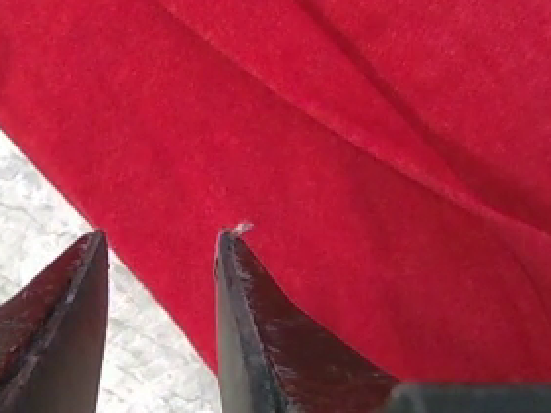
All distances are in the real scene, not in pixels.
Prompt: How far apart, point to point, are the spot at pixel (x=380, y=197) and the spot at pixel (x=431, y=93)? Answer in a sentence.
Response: The straight-line distance between the spot at pixel (x=380, y=197) and the spot at pixel (x=431, y=93) is 3.1 cm.

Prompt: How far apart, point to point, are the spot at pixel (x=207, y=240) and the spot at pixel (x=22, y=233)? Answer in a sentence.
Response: The straight-line distance between the spot at pixel (x=207, y=240) and the spot at pixel (x=22, y=233) is 6.1 cm.

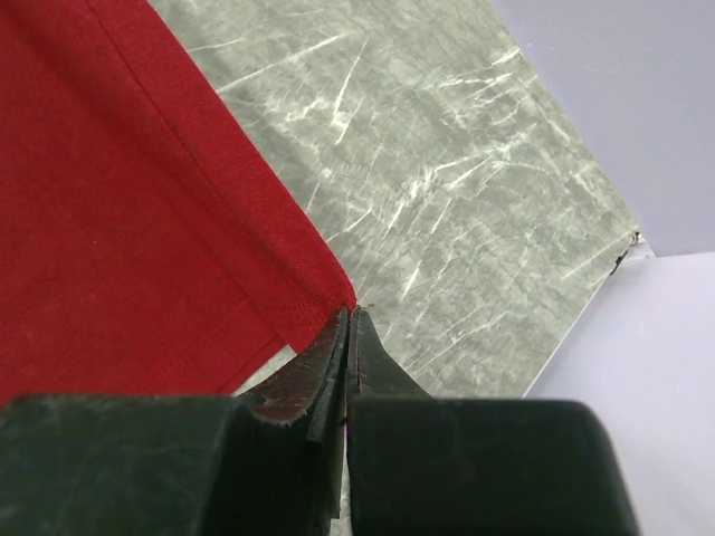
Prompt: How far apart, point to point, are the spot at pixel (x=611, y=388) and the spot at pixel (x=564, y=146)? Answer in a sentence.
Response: The straight-line distance between the spot at pixel (x=611, y=388) and the spot at pixel (x=564, y=146) is 16.7 cm.

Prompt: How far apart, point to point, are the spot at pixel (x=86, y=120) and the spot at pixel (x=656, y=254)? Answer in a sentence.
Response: The straight-line distance between the spot at pixel (x=86, y=120) and the spot at pixel (x=656, y=254) is 39.2 cm.

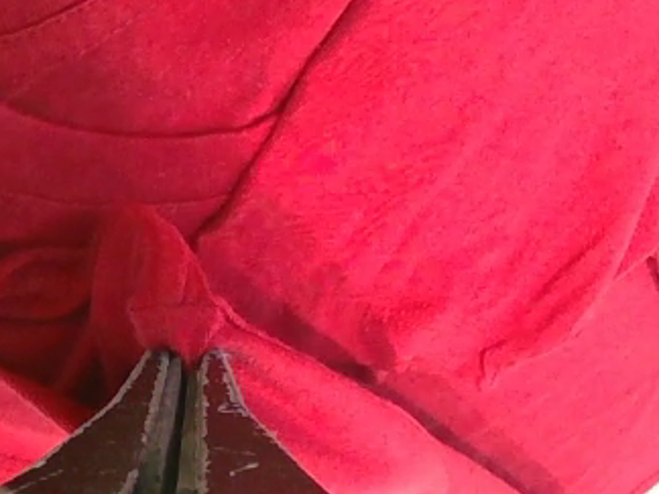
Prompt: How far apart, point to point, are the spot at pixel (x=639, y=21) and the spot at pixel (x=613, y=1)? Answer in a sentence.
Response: The straight-line distance between the spot at pixel (x=639, y=21) and the spot at pixel (x=613, y=1) is 1.8 cm.

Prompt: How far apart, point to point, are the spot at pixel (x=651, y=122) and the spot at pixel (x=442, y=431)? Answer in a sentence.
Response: The straight-line distance between the spot at pixel (x=651, y=122) and the spot at pixel (x=442, y=431) is 16.5 cm.

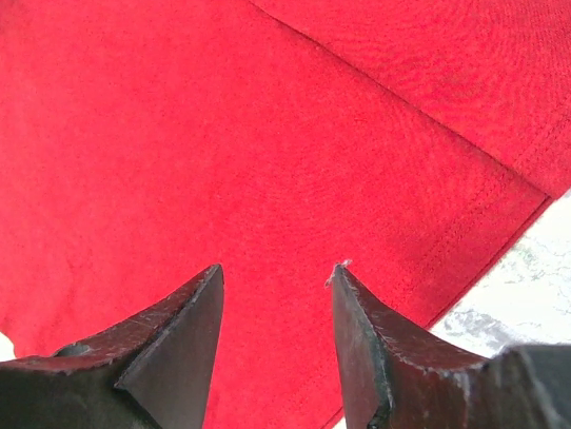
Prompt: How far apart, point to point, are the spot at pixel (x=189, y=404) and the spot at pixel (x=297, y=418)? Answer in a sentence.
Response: The straight-line distance between the spot at pixel (x=189, y=404) and the spot at pixel (x=297, y=418) is 16.4 cm.

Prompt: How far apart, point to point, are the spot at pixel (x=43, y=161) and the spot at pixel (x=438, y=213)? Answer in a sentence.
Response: The straight-line distance between the spot at pixel (x=43, y=161) and the spot at pixel (x=438, y=213) is 27.3 cm.

